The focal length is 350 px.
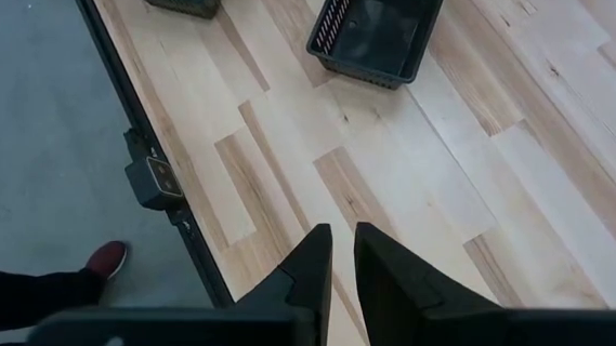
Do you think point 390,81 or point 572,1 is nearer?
point 390,81

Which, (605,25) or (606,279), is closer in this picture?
(606,279)

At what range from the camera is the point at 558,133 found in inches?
14.35

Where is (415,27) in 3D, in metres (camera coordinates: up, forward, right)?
(0.167, 0.403, 0.123)

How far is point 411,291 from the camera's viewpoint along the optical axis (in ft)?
0.210

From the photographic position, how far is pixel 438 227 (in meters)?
0.356

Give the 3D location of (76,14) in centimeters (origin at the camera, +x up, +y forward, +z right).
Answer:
(67.5, 150.1, -98.6)

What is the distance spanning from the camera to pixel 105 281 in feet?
3.921

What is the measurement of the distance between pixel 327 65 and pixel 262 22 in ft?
0.350

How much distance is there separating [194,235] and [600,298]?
40.7 cm

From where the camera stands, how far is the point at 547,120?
1.208 feet

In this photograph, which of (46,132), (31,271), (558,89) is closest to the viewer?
(558,89)

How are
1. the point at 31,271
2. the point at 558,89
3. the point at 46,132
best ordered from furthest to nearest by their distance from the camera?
1. the point at 46,132
2. the point at 31,271
3. the point at 558,89

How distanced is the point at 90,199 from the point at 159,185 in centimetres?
119.6

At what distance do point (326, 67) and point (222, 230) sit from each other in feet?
0.699

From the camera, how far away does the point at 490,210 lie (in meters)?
0.355

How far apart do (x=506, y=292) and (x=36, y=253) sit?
60.93 inches

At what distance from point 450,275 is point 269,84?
0.281m

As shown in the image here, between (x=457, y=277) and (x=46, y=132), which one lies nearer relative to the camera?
(x=457, y=277)

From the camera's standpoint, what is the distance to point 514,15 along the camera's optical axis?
1.300 ft

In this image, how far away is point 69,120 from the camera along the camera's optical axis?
139.8cm

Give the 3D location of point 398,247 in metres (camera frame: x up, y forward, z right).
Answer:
(-0.018, 0.086, 0.022)

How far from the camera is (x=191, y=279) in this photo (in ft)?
3.997
